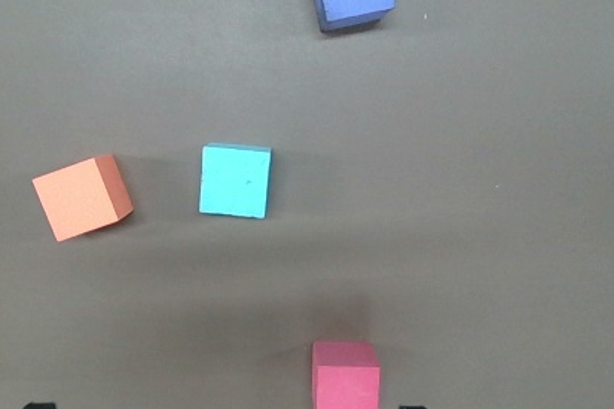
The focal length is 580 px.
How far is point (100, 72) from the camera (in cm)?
54.9
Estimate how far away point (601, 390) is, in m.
0.602
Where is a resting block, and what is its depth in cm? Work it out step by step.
Pixel: (85, 198)
Edge pixels: (72, 166), (94, 227)
Size in the image = √((94 − 72)² + (227 − 166)²) = 65 px
Real size ≈ 5.7 cm
Depth = focal length × real size / size in the image = 580 × 5.7 / 65 = 50.9 cm
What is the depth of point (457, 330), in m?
0.591
